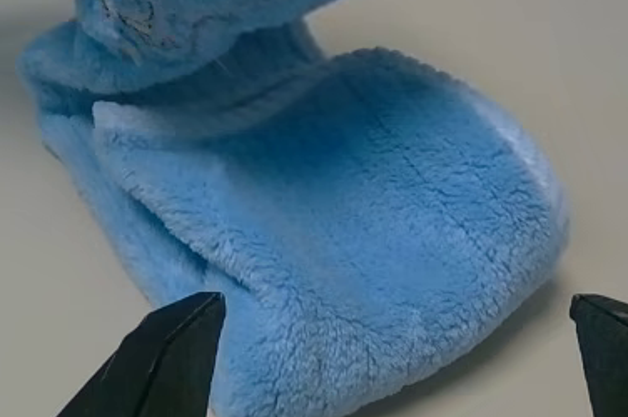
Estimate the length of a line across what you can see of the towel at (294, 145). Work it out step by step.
True size ~ 14.6 cm
Edges: (71, 174), (510, 118)
Size in pixels = sqrt((510 - 71)**2 + (174 - 118)**2) = 443 px
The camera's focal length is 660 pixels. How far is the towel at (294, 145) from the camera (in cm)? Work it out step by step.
Depth = focal length * true size / size in pixels = 660 * 14.6 / 443 = 21.8 cm
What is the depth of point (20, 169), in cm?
22.6
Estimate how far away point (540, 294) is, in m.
0.22
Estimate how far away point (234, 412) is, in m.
0.16
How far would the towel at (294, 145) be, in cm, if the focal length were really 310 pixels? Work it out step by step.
Depth = focal length * true size / size in pixels = 310 * 14.6 / 443 = 10.2 cm
